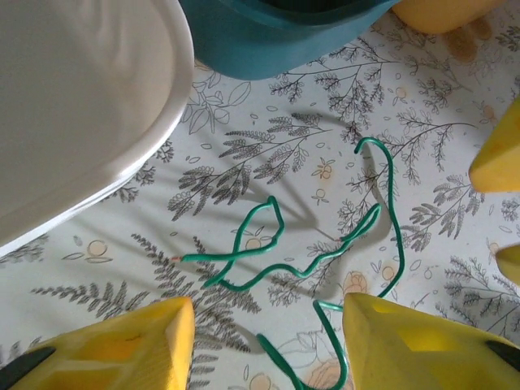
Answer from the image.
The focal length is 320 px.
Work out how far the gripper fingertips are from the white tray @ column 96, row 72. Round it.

about 5 inches

